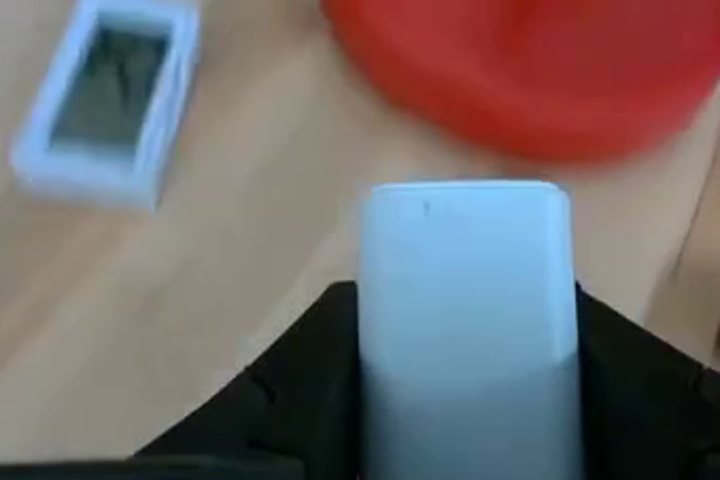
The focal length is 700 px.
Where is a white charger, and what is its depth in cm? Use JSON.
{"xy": [470, 345], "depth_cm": 8.5}
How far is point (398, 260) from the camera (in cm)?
8.8
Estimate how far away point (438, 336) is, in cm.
8.6
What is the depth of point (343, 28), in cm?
22.4
